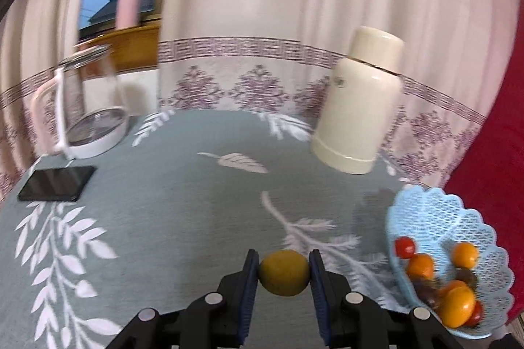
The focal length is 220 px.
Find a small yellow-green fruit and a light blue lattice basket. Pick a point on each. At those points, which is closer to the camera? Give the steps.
Small yellow-green fruit: pixel (285, 273), depth ≈ 10.9 cm
Light blue lattice basket: pixel (437, 219), depth ≈ 27.0 cm
Depths: 10.9 < 27.0
Closer to the camera: small yellow-green fruit
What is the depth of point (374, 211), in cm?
29.9
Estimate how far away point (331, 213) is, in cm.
28.1
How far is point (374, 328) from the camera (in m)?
0.060
